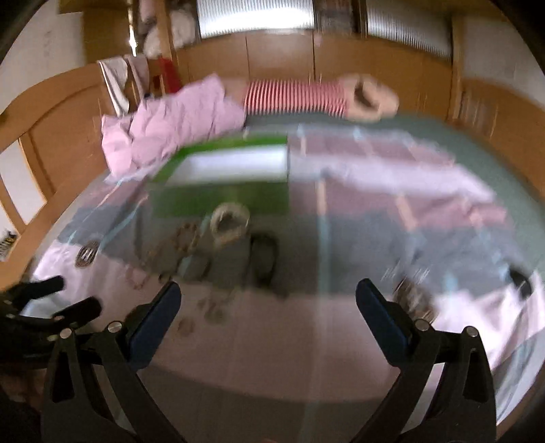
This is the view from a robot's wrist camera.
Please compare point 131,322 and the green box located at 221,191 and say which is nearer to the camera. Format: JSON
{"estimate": "point 131,322"}
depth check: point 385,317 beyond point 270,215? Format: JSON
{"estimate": false}
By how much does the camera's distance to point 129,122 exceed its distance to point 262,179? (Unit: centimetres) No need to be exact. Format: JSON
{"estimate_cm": 28}
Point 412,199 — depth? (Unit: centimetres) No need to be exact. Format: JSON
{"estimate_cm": 37}
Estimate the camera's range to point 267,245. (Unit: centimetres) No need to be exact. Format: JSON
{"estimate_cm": 31}
